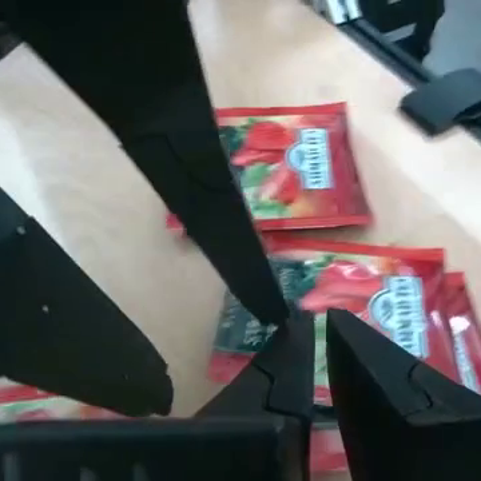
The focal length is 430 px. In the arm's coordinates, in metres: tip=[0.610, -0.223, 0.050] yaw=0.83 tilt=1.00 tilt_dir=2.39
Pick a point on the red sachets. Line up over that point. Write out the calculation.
Red sachets: pixel (299, 166)
Where the gripper would land: (306, 381)
Gap right in the image ≈ -0.001 m
Gap up in the image ≈ 0.084 m
Image right, in the arm's axes = (cos(yaw), sin(yaw)) = (cos(0.83), sin(0.83)) = (0.675, 0.738)
Image up, in the arm's axes = (-sin(yaw), cos(yaw)) = (-0.738, 0.675)
Move = gap right · image right + gap up · image up = -0.001 · (0.675, 0.738) + 0.084 · (-0.738, 0.675) = (-0.063, 0.056) m
Target = tip + move = (0.610, -0.223) + (-0.063, 0.056) = (0.547, -0.167) m
Distance to move = √((-0.063)² + 0.056²) = 0.084 m
Lined up already (within 0.02 m)? 0.084 ≥ 0.02, so no
